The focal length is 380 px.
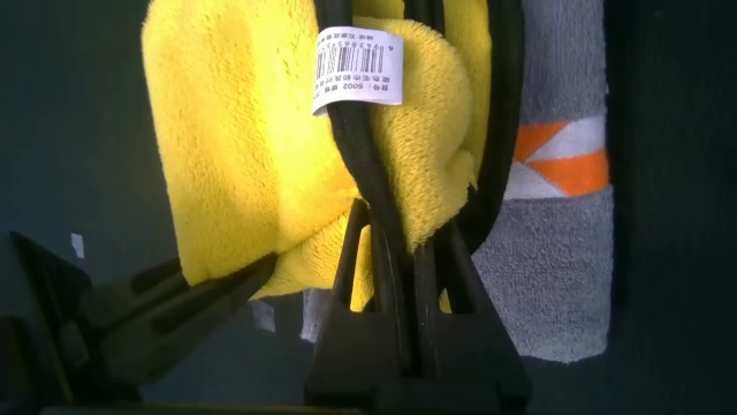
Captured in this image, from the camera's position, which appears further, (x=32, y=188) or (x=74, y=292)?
(x=32, y=188)

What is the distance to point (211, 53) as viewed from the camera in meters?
0.112

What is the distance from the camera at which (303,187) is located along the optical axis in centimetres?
12.2

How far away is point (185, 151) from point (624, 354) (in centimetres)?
23.6

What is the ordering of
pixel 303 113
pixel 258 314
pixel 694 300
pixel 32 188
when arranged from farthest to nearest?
pixel 32 188 > pixel 258 314 > pixel 694 300 > pixel 303 113

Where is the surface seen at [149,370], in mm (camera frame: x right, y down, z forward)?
(-85, 63, 146)

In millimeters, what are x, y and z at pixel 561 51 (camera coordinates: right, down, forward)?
(81, -66, 153)

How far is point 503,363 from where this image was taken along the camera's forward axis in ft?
0.210

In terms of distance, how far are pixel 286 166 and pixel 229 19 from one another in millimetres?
46

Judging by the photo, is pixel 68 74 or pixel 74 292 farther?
pixel 68 74

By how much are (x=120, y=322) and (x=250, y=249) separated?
0.056 meters

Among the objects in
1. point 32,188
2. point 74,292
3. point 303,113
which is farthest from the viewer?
point 32,188

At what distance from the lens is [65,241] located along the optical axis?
14.91 inches

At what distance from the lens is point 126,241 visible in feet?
1.118

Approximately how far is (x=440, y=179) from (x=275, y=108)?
2.29 inches

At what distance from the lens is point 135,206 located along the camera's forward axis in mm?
324

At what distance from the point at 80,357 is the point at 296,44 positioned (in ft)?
0.433

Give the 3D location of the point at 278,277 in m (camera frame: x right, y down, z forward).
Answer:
(-0.040, 0.029, 0.168)

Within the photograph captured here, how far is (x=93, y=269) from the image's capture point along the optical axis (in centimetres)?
37.2

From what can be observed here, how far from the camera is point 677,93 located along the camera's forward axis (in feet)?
0.547

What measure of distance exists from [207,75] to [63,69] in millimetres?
304

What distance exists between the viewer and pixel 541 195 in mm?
174

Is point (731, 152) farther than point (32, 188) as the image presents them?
No
